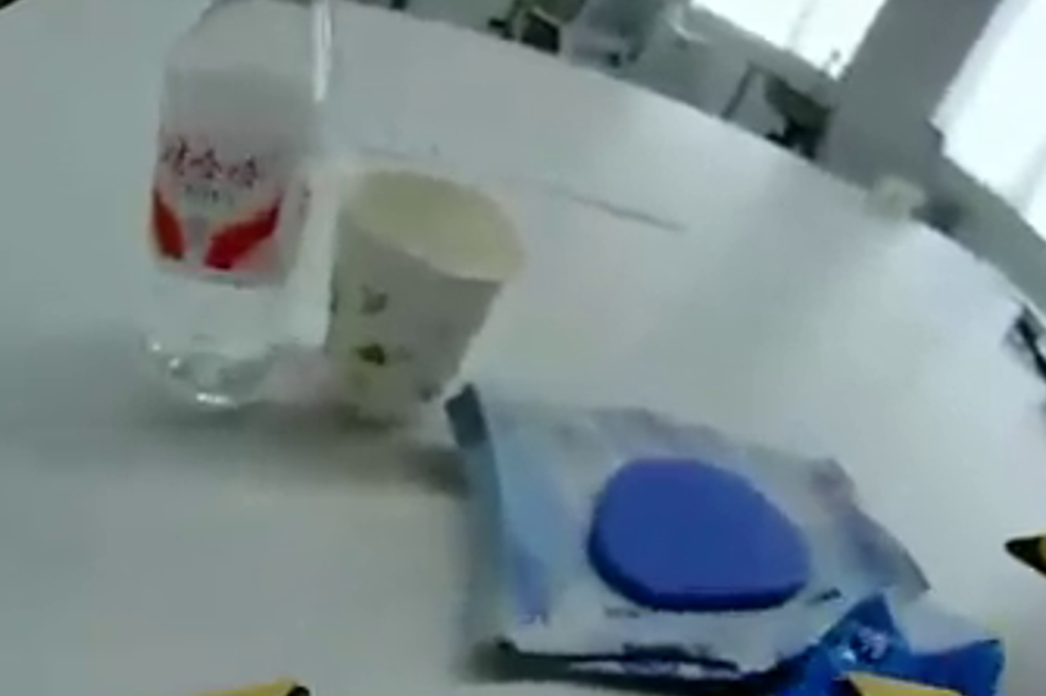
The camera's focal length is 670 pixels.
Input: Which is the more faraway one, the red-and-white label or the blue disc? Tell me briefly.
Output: My answer is the blue disc.
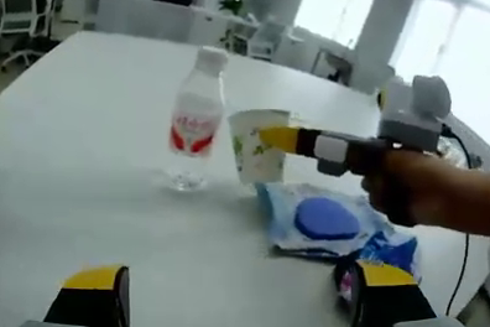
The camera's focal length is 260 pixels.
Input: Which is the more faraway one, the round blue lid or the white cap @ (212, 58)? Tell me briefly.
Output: My answer is the round blue lid.
